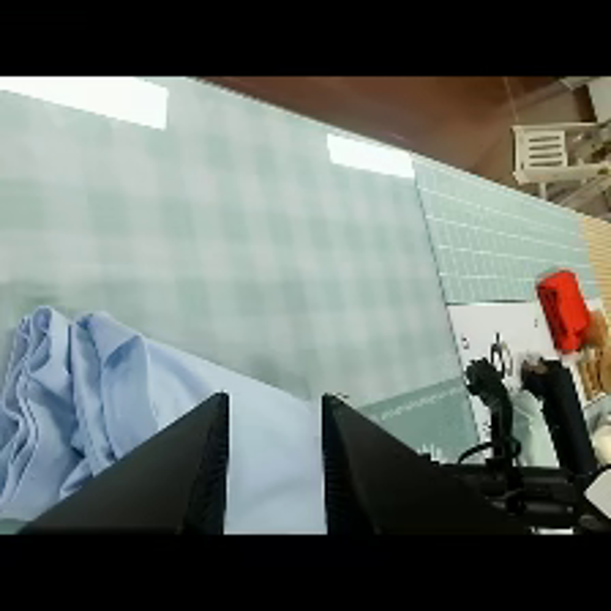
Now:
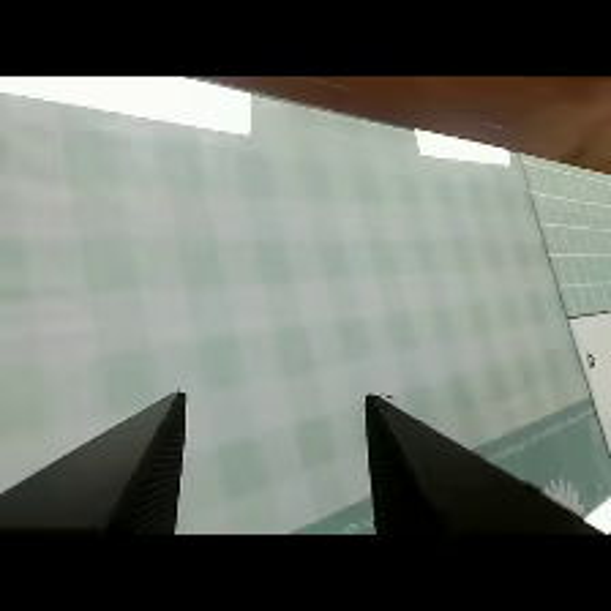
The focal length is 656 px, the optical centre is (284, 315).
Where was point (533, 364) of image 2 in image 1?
[414, 340]
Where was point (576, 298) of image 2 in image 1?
[455, 287]
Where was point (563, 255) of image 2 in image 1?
[445, 247]
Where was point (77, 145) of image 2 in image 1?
out of view
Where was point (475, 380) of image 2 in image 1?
[363, 349]
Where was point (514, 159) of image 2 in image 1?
[406, 158]
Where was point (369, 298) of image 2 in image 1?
[271, 266]
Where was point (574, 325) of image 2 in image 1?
[451, 311]
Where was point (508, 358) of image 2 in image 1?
[393, 333]
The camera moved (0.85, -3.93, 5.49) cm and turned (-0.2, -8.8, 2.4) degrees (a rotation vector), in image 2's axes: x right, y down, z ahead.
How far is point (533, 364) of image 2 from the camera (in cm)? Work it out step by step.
In image 1: (414, 340)
Lens distortion: small
Corrected for the turn = (414, 340) rotated by (0.2, 8.8, -2.4) degrees = (524, 331)
Disparity in y = 331 - 364 = -33 px
Pixels from centre = 331 - 315 = 16 px
Depth = (focal length * move down - pixels from centre * move ahead) / disparity = (656 * (-3.93) - 16 * 5.49) / (-33) = (-2578.08 - 87.84) / (-33) = -2665.92 / (-33) = 80.8 cm
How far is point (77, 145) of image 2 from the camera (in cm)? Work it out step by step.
In image 1: out of view, so can't triangulate
Estimated depth ≈ 44.5 cm
